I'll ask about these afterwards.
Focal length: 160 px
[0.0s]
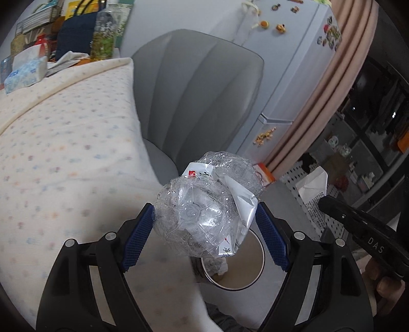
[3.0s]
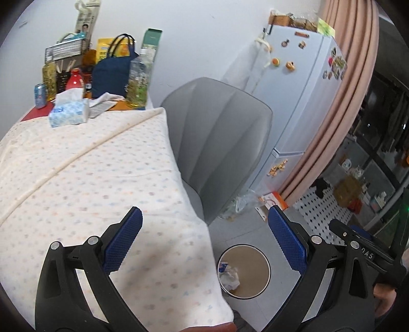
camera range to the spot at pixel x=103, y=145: 13 inches
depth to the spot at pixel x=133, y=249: 8 inches
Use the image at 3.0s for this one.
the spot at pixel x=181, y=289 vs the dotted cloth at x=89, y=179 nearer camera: The spot at pixel x=181, y=289
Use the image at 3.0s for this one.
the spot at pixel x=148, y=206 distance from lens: 10 inches
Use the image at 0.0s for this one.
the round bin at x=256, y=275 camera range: 16 inches
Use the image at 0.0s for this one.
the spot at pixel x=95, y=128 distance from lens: 7 inches
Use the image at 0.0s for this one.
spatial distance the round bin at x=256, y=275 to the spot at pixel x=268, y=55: 42 inches
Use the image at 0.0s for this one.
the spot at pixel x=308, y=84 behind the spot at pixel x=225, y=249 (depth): 27 inches
